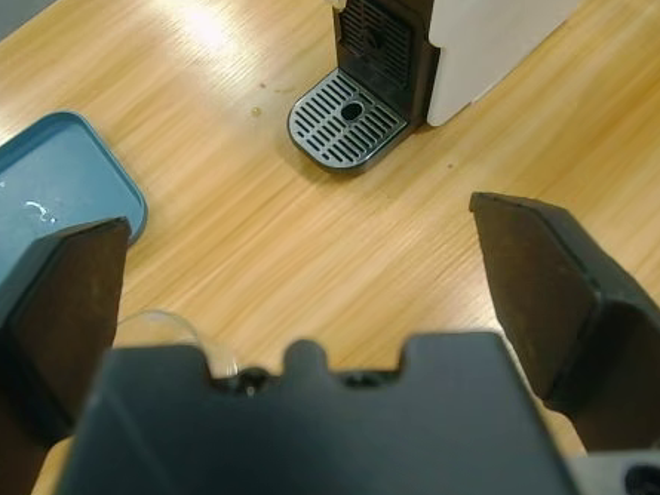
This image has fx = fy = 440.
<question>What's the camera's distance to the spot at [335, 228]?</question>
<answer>36 centimeters.</answer>
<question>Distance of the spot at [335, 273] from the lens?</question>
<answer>35 centimeters.</answer>
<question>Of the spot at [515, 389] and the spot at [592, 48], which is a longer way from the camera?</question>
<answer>The spot at [592, 48].</answer>
